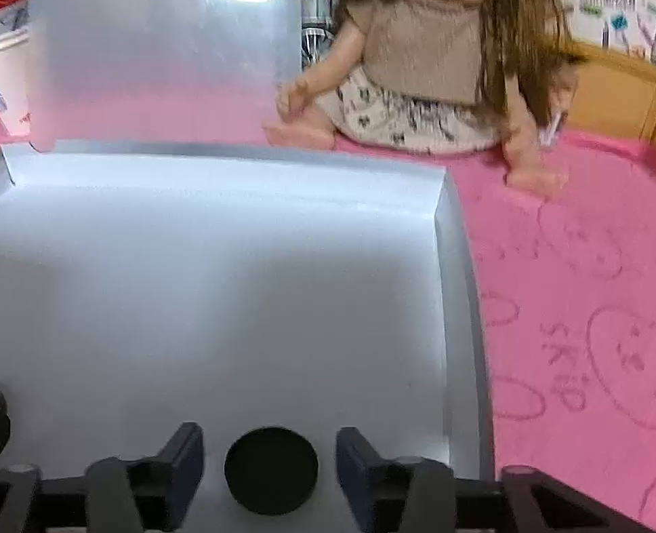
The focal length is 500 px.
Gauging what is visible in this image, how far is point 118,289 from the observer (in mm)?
238

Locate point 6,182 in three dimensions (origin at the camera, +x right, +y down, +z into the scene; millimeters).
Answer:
(-225, -65, 303)

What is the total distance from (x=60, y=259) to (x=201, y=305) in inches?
3.65

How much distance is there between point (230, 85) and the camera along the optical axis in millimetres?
371

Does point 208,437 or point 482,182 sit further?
point 482,182

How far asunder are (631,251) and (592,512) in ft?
0.972

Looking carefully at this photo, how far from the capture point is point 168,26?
356mm

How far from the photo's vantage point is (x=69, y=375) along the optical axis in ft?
0.651

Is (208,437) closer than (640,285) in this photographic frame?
Yes

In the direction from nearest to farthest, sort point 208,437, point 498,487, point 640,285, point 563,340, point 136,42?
point 498,487 < point 208,437 < point 563,340 < point 640,285 < point 136,42

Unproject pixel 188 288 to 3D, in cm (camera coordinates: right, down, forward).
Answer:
(-6.8, 1.0, 24.3)

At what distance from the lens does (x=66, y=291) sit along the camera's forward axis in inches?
9.27

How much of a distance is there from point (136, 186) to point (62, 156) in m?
0.059

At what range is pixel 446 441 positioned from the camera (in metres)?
0.189

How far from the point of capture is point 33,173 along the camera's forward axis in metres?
0.305

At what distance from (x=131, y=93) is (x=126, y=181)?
111 mm

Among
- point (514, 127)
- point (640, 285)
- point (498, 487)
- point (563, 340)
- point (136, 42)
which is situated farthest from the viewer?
point (136, 42)

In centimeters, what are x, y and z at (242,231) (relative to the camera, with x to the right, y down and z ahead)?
(-4.7, -2.0, 27.6)

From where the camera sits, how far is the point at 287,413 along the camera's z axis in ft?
0.638

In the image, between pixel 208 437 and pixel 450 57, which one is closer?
pixel 208 437

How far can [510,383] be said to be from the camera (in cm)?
21.9

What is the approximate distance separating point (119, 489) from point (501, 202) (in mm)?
309

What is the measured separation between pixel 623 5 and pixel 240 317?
43.0 centimetres
